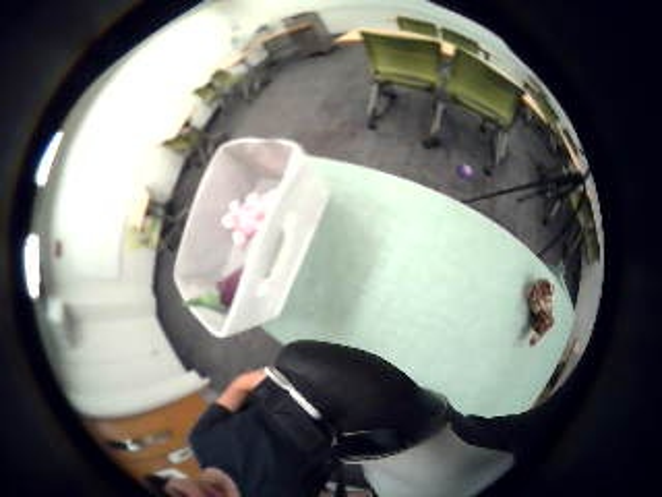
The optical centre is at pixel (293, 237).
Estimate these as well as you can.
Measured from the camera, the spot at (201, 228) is thirty-seven centimetres away.
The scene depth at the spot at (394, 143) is ninety-seven centimetres.
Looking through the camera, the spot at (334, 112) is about one hundred twenty-six centimetres away.
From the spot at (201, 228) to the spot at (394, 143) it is one hundred thirty-four centimetres.
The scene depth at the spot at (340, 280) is thirty-two centimetres.
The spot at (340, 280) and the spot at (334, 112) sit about one hundred sixty-two centimetres from each other.
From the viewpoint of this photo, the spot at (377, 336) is twenty-seven centimetres away.
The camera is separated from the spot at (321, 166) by thirty-eight centimetres.
